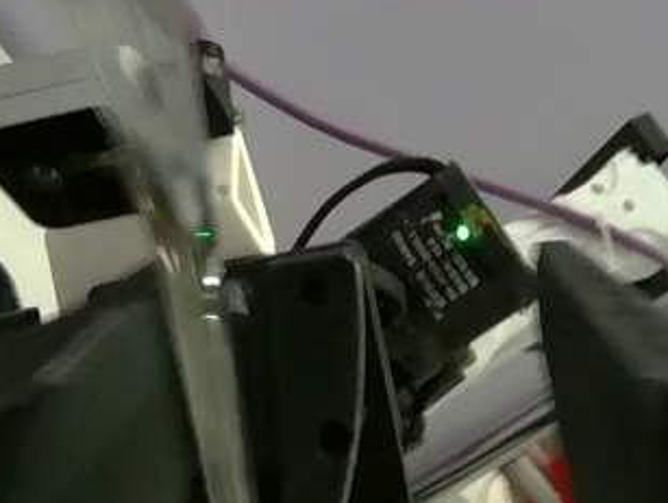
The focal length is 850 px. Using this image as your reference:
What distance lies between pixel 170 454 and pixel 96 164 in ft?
0.369

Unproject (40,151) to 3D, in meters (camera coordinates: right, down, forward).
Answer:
(-0.071, -0.025, 0.210)

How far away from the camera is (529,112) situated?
2.726 feet

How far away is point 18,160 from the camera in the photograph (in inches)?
8.32

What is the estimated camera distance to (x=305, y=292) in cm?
20.2

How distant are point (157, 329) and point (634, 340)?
0.059 metres

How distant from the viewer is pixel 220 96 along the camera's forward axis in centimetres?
22.0

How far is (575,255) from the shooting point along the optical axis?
0.132 m

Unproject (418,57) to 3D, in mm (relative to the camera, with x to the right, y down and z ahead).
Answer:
(84, -190, 818)

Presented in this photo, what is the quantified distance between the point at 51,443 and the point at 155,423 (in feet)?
0.104

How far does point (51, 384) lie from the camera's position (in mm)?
86

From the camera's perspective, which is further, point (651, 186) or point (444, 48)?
point (444, 48)

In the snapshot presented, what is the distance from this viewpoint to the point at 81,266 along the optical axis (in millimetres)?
226

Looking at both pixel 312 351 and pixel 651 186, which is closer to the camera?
pixel 312 351

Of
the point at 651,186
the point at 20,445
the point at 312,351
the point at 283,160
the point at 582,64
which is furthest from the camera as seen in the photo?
the point at 283,160

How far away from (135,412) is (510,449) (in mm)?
876

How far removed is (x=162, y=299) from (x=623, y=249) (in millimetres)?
369

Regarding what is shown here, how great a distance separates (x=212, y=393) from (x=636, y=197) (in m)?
0.360

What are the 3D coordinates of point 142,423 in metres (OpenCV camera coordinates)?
(-0.023, 0.021, 0.109)

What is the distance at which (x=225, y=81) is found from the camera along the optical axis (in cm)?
22.5

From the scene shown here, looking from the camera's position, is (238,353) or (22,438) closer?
(22,438)

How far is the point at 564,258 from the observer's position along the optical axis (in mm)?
130

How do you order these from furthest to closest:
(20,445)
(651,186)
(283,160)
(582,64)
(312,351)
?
(283,160) → (582,64) → (651,186) → (312,351) → (20,445)
